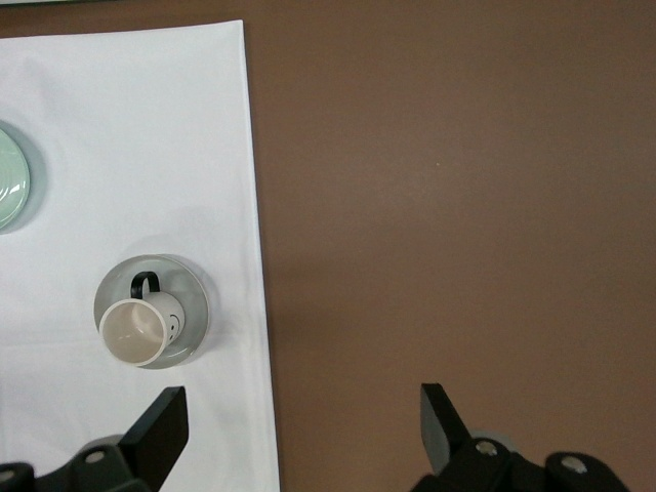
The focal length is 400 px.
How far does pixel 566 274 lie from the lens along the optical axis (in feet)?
2.005

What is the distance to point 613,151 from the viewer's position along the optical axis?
1.955 feet

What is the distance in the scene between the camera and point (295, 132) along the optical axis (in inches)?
23.86

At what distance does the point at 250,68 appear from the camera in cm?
60.0

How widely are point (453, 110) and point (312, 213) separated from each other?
10.46 inches

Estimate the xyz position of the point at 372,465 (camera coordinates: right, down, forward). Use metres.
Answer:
(0.068, 0.356, 0.643)

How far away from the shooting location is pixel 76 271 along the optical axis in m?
0.632

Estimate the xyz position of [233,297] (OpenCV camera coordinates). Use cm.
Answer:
(-15.4, 7.9, 62.7)

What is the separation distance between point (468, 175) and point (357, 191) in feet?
0.564

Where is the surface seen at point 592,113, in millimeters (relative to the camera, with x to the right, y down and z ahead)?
(396, -203, 592)

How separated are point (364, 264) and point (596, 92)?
1.423 feet

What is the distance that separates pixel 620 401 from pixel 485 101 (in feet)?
1.698

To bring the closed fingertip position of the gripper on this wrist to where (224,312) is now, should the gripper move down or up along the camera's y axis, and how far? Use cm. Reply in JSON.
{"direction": "down", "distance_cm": 4.3}

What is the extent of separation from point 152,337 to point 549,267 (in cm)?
63.3

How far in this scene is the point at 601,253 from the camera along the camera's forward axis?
23.92 inches

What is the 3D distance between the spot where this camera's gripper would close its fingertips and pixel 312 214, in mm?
465

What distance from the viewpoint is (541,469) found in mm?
102

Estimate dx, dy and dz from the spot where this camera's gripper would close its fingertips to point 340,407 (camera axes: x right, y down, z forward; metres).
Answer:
(0.027, 0.198, 0.473)

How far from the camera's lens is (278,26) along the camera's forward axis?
23.41 inches

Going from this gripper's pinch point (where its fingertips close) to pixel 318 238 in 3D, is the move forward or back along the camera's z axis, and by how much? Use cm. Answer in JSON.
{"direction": "forward", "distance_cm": 45.4}

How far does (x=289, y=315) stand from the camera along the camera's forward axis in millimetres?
628

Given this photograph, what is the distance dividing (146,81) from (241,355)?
45.1 cm
